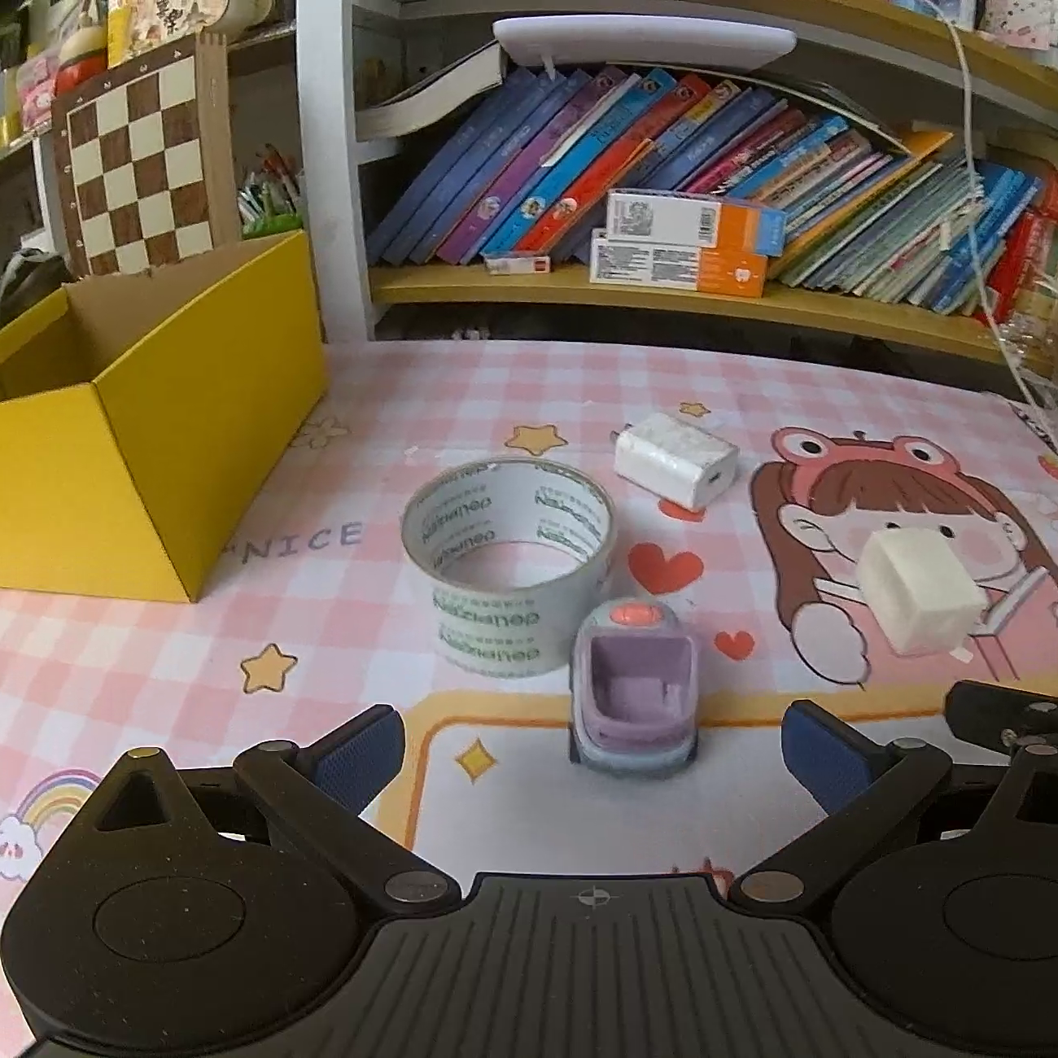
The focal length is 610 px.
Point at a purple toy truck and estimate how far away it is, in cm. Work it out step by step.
Position in the image: (633, 699)
Opposite edges: (633, 598), (635, 775)
Apparent span = √((635 - 633)² + (775 - 598)²) = 177 px
Physical span ≈ 5.7 cm
Depth = focal length · physical span / apparent span = 610 · 5.7 / 177 = 19.6 cm
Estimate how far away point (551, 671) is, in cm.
22.6
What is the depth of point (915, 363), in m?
0.627
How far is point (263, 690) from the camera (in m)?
0.210
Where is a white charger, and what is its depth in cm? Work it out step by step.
Position in the image: (677, 459)
Opposite edges: (622, 429), (726, 488)
Apparent span = √((726 - 622)² + (488 - 429)²) = 120 px
Physical span ≈ 6.3 cm
Depth = focal length · physical span / apparent span = 610 · 6.3 / 120 = 32.0 cm
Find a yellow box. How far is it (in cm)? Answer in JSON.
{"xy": [120, 455], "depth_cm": 18.0}
